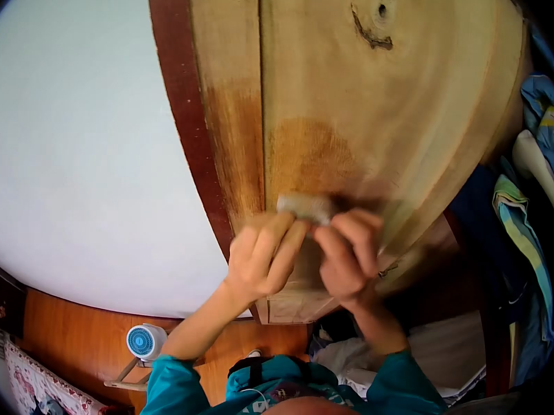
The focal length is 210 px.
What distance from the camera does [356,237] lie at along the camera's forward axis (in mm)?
196

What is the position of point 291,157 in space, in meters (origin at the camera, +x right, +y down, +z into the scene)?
(0.015, -0.049, 0.205)

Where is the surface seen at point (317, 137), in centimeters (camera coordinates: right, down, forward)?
(3.8, -6.4, 18.6)

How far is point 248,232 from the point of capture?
198mm

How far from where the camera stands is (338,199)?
0.860 ft

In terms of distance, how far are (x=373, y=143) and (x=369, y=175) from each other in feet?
0.15

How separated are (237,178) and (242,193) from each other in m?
0.02

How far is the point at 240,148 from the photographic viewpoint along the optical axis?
18.6 cm

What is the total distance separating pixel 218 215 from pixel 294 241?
0.12 m

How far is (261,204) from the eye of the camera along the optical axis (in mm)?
252

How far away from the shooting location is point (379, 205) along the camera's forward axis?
0.872 ft

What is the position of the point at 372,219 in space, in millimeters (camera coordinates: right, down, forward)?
(97, 13, 200)

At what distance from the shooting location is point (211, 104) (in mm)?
150

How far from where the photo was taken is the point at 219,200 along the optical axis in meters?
0.24

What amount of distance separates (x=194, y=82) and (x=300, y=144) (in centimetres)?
10.9

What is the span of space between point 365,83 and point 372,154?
0.261 ft

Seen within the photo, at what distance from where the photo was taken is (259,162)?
0.657 feet

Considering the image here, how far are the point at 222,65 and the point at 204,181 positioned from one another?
0.13m
